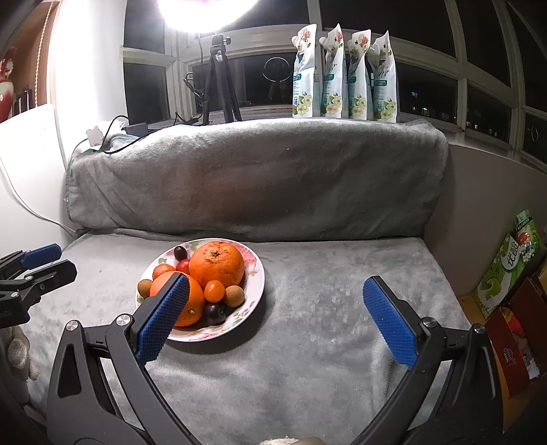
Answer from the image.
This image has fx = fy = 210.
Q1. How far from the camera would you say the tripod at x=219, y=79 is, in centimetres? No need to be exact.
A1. About 33 centimetres.

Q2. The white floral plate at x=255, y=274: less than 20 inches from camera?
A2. Yes

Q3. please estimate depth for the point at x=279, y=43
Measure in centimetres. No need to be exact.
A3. 75 centimetres from the camera.

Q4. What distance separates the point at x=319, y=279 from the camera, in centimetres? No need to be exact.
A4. It's roughly 27 centimetres from the lens.

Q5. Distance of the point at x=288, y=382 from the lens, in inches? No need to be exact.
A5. Roughly 6 inches from the viewpoint.

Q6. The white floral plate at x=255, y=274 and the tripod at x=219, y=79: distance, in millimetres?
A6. 354 millimetres or so.

